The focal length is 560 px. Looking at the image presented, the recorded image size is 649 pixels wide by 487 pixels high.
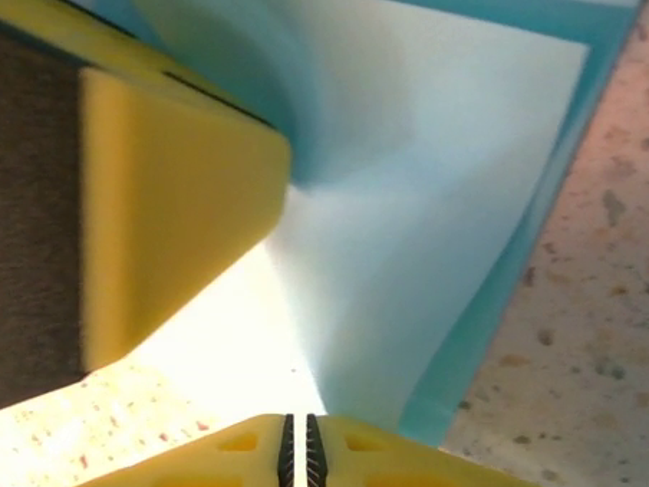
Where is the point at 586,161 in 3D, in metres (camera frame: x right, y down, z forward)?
(0.033, -0.010, 0.073)

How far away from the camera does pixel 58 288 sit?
0.196 ft

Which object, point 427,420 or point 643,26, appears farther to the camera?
point 427,420

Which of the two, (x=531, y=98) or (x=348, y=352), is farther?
(x=348, y=352)

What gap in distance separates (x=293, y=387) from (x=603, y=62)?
0.258 ft

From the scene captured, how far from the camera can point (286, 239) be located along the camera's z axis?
103 mm

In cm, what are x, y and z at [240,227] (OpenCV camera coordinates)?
(-1.2, -0.2, 8.0)

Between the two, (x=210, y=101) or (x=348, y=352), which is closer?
(x=210, y=101)

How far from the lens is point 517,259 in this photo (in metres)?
0.08

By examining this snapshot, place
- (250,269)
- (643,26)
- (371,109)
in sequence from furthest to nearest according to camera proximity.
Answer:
(250,269), (371,109), (643,26)

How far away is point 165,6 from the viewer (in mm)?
102

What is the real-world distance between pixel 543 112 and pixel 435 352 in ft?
0.14

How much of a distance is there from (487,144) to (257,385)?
0.07 meters

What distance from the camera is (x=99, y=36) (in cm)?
7.7

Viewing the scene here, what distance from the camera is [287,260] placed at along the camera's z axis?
0.10m

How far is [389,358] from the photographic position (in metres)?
0.10

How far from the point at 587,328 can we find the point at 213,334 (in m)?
0.07

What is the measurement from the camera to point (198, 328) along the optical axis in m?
0.12

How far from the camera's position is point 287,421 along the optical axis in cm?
8.7

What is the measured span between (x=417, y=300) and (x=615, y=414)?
0.104 feet

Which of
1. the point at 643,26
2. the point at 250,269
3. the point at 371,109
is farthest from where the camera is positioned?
the point at 250,269

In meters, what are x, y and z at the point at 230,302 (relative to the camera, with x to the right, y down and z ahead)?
(-0.020, 0.012, 0.116)
